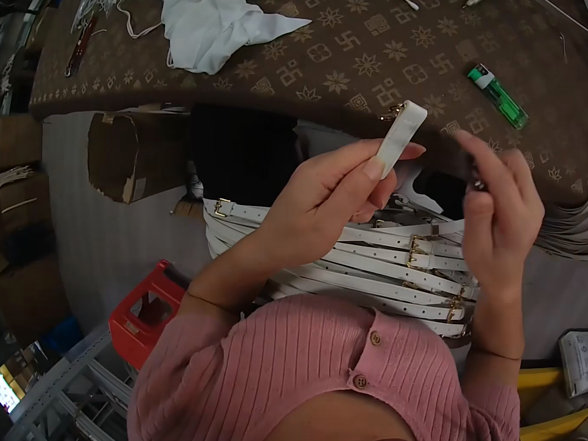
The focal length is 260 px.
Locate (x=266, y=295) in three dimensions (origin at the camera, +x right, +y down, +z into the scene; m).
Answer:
(-0.038, 0.097, 0.336)

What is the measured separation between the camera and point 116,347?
875 millimetres

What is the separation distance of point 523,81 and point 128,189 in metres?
0.947

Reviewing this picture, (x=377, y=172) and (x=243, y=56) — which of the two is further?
(x=243, y=56)

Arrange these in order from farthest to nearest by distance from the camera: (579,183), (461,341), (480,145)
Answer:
1. (461,341)
2. (579,183)
3. (480,145)

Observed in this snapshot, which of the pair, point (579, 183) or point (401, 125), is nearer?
point (401, 125)

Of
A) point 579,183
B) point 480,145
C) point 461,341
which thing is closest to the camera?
point 480,145

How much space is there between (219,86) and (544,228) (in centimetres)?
50.6

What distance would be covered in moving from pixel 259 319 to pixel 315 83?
0.224 m

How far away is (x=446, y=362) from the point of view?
0.196 metres

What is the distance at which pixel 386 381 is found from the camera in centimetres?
18.4

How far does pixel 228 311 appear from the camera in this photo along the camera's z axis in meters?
0.301

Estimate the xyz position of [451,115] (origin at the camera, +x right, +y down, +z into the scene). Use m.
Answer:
(0.143, -0.100, 0.200)

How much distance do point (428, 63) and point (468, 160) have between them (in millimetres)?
132

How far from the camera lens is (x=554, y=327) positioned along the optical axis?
0.904 m

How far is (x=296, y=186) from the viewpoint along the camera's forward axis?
0.168m

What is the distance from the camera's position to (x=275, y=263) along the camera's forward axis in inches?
7.64

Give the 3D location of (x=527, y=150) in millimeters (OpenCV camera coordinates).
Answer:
(234, -74, 184)

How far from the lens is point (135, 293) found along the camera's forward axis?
989 millimetres

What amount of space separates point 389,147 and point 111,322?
47.72 inches

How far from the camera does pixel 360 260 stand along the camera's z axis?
29.6cm

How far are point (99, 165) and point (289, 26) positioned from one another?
91.1 cm

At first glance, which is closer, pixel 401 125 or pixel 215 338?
pixel 401 125
